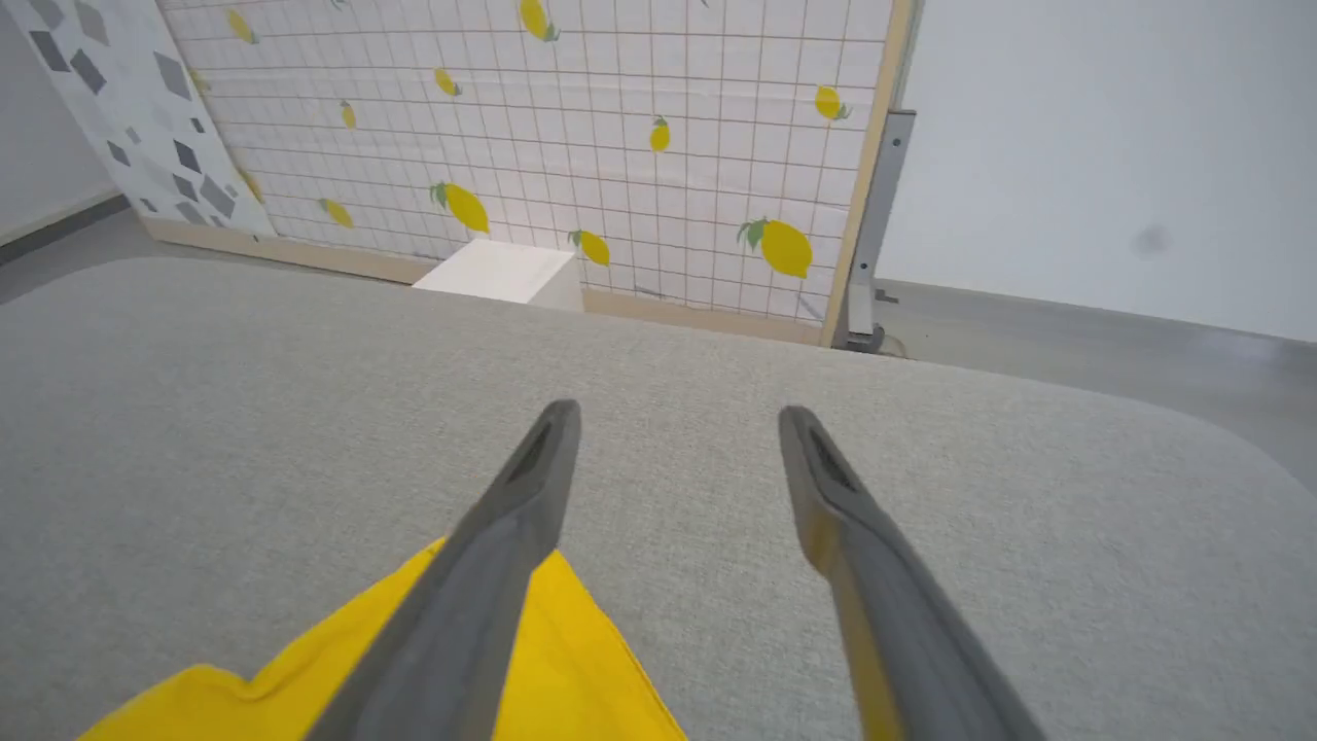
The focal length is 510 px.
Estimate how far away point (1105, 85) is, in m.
0.66
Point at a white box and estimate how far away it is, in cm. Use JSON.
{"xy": [519, 274], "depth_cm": 86.1}
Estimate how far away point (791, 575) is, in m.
0.22
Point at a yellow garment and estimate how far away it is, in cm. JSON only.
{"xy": [578, 691], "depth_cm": 18.4}
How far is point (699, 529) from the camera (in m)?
0.24
